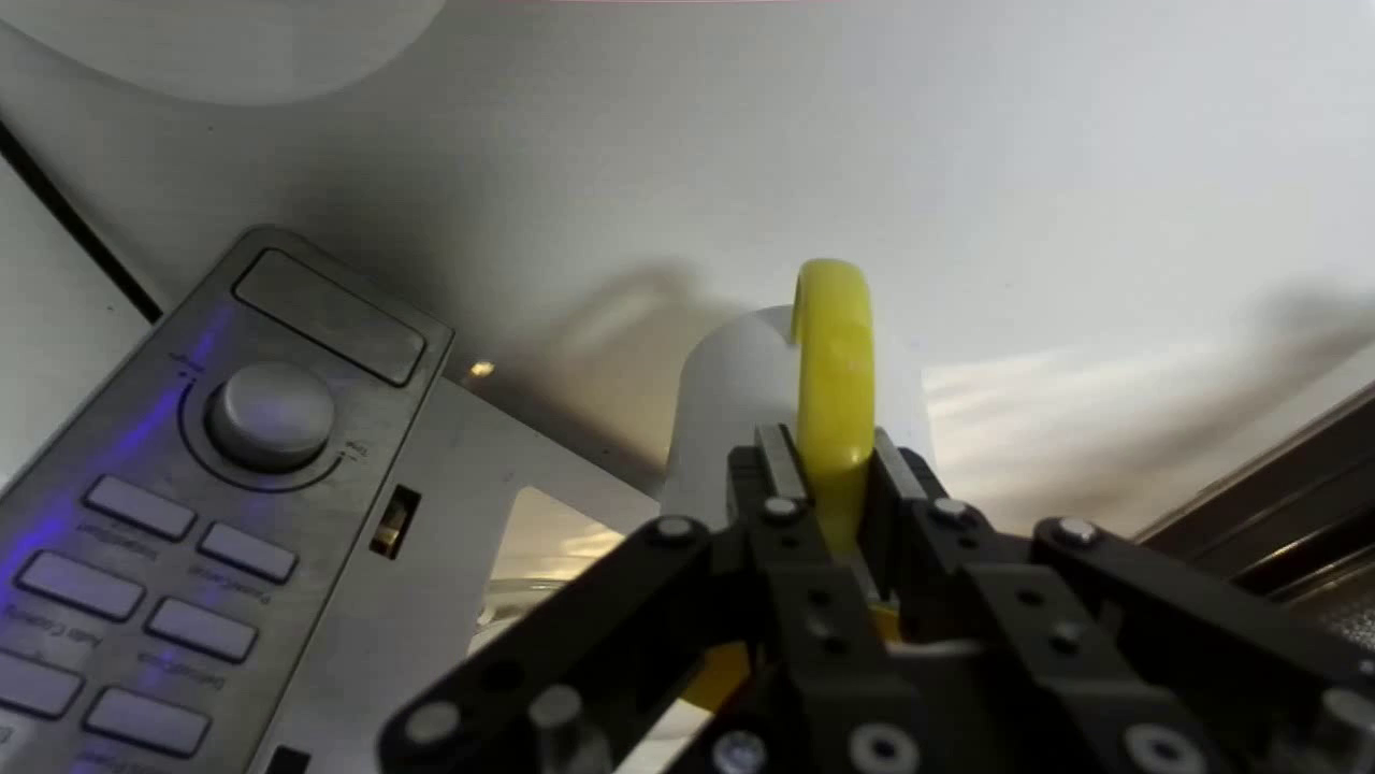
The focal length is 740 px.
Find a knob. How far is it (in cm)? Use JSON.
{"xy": [270, 423], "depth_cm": 20.6}
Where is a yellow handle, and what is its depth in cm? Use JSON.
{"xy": [833, 318], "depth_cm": 16.2}
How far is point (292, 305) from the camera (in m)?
0.24
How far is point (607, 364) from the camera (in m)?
0.31
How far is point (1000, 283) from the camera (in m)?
0.26
